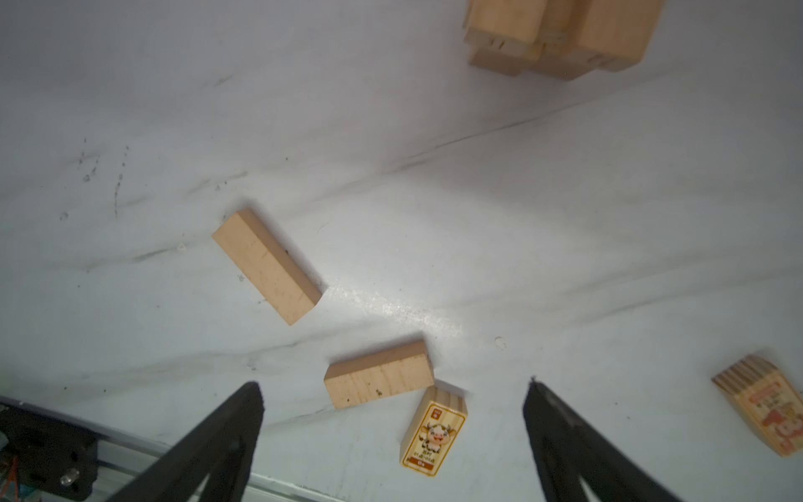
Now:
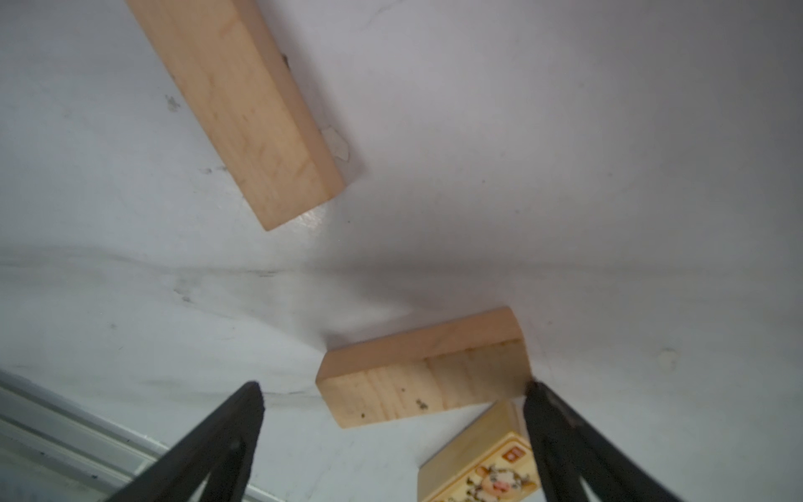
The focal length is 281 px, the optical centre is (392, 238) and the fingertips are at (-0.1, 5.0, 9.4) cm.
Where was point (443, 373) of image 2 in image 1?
[388, 373]
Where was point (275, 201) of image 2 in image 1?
[292, 312]
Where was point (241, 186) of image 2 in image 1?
[276, 308]
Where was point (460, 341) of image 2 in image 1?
[397, 356]
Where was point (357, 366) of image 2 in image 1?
[345, 372]
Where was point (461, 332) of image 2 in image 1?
[397, 352]
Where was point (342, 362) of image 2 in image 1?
[337, 370]
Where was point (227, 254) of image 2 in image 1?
[272, 340]
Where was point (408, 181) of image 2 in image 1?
[348, 287]
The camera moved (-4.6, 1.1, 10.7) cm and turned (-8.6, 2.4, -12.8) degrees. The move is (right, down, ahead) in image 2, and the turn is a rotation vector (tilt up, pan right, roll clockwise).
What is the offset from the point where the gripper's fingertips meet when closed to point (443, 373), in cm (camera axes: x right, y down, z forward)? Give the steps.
Match in image 1: (388, 373)
Lens distortion: small
With the camera's turn undone = (388, 373) rotated by (8.6, -2.4, 12.8) degrees = (353, 320)
Parallax in x = 353 − 443 = -90 px
Pixels from centre = 353 − 392 = -39 px
Depth = (focal length × move right − pixels from centre × move ahead) / parallax = (281 × (-4.6) − (-39) × 10.7) / (-90) = (-1292.6 − (-417.3)) / (-90) = -875.3 / (-90) = 9.7 cm
Right of the camera ≈ 1.8 cm
Down from the camera ≈ 4.4 cm
Offset = (right, down, depth) − fingertips = (1.8, 4.4, 9.7) − (-0.1, 5.0, 9.4) = (1.9, -0.6, 0.3) cm
Is that point where the fingertips would close? maybe
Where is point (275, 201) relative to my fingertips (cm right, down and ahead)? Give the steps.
Match in image 1: (292, 312)
Lens distortion: small, but non-square pixels can throw off triangulation
Estimated depth ≈ 8.1 cm
Right of the camera = (x − centre x) × depth / focal length = (275 − 392) × 8.1 / 281 = -3.4 cm
Down from the camera = (y − centre y) × depth / focal length = (201 − 238) × 8.1 / 281 = -1.1 cm
Offset = (right, down, depth) − fingertips = (-3.4, -1.1, 8.1) − (-0.1, 5.0, 9.4) = (-3.3, -6.1, -1.3) cm
Is that point where the fingertips would close? no
